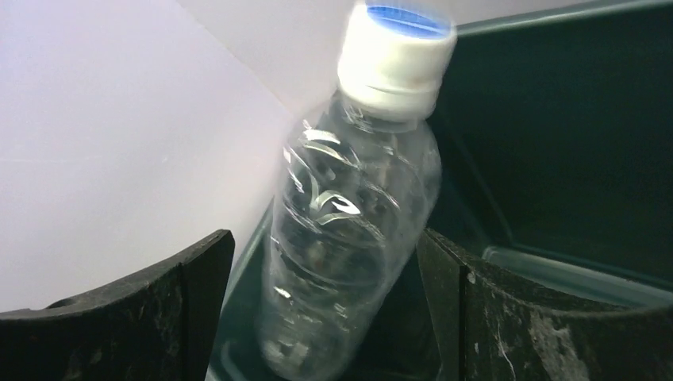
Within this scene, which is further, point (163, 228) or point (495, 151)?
point (163, 228)

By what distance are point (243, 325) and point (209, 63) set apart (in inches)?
23.22

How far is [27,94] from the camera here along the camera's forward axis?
50.7 centimetres

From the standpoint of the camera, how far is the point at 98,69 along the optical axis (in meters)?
0.556

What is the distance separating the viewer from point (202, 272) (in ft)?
0.378

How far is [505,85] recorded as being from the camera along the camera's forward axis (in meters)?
0.244

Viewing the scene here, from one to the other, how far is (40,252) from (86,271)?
74 mm

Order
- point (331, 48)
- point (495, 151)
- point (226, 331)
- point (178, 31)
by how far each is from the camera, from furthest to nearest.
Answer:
point (178, 31), point (331, 48), point (495, 151), point (226, 331)

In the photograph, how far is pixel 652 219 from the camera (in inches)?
11.28

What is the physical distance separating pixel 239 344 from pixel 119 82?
0.550 meters

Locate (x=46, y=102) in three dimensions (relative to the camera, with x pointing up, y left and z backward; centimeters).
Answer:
(13.8, 45.0, -52.2)

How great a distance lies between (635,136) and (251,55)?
601mm

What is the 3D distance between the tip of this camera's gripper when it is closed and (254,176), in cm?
66.9

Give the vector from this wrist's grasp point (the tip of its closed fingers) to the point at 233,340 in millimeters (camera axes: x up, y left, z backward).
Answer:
(-78, 62, -73)

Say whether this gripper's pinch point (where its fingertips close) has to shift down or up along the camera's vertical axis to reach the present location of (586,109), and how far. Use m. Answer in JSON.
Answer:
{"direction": "up", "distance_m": 0.074}

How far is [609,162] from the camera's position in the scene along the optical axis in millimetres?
256

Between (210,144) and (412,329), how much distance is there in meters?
0.545

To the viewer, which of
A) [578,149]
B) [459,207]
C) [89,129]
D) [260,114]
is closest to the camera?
[578,149]

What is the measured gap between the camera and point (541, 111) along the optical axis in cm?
24.7

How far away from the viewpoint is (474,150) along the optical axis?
325mm

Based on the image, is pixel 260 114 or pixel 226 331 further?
pixel 260 114

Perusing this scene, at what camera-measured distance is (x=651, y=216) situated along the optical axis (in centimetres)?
28.3

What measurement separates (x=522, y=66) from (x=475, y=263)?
0.588 ft

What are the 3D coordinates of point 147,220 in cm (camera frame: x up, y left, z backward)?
(-5.3, 36.8, -65.6)

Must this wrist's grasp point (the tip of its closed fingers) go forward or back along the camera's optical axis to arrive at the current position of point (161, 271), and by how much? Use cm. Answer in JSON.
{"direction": "back", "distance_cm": 5.2}

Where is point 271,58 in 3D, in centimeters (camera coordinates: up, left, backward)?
(24.1, 12.0, -61.4)

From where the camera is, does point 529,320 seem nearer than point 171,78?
Yes
